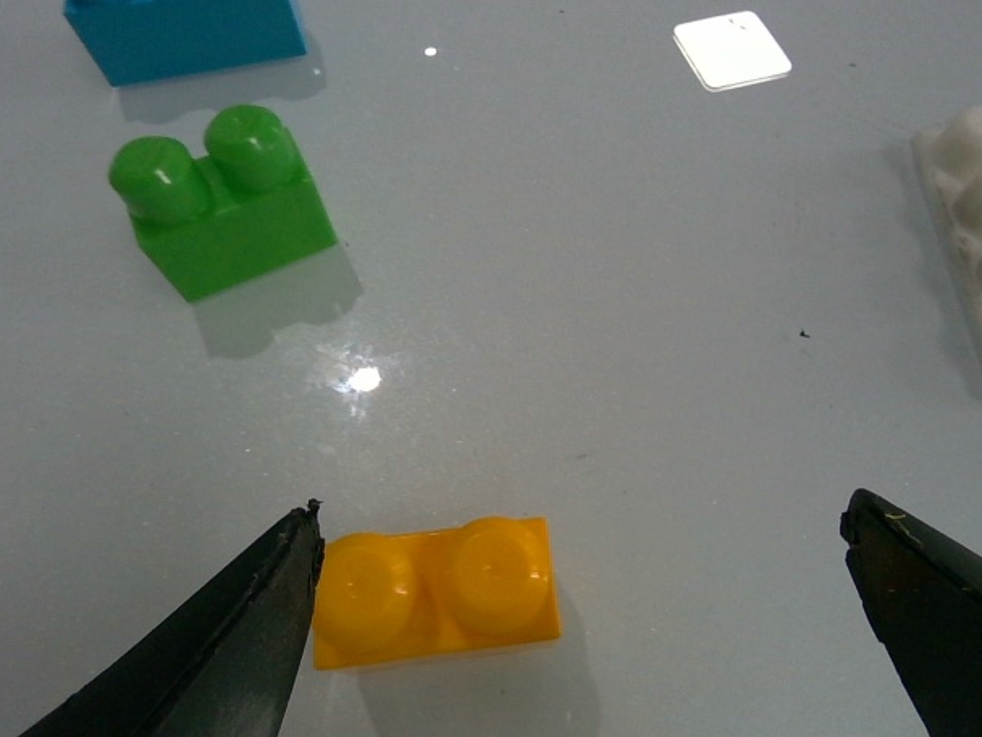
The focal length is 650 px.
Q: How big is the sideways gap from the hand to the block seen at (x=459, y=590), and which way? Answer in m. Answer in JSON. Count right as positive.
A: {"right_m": -0.020}
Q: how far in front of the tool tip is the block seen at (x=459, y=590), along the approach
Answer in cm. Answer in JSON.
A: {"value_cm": 2.6}
